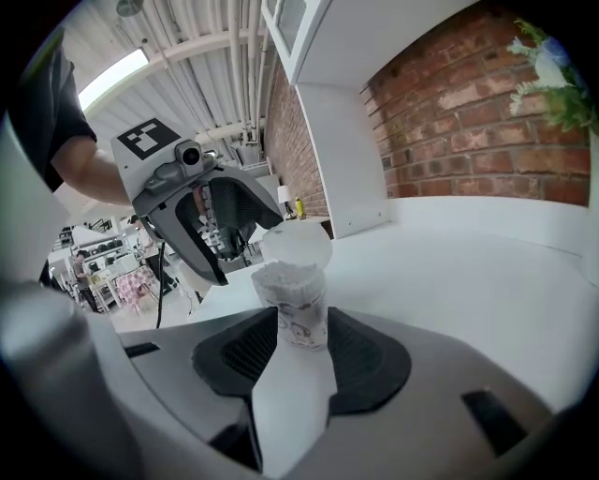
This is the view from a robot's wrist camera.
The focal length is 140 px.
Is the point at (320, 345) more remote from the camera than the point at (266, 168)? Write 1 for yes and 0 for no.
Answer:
0
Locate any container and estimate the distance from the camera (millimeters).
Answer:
(299, 308), 99 mm
